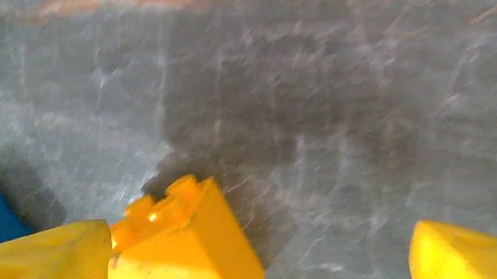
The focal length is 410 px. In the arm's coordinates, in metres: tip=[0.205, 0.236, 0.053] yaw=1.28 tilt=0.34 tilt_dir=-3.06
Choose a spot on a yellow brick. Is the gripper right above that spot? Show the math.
Yellow brick: pixel (189, 262)
Where the gripper would land: (276, 179)
Gap right in the picture ≈ -0.019 m
Gap up in the picture ≈ -0.012 m
Picture right, in the arm's axes = (cos(yaw), sin(yaw)) = (cos(1.28), sin(1.28)) = (0.287, 0.958)
Picture up, in the arm's axes = (-sin(yaw), cos(yaw)) = (-0.958, 0.287)
Move = gap right · picture right + gap up · picture up = -0.019 · (0.287, 0.958) + (-0.012) · (-0.958, 0.287) = (0.006, -0.022) m
Goal = tip + move = (0.205, 0.236) + (0.006, -0.022) = (0.211, 0.214) m
Distance to move = √(0.006² + (-0.022)²) = 0.023 m
Lined up (within 0.02 m)? 0.023 ≥ 0.02, so no
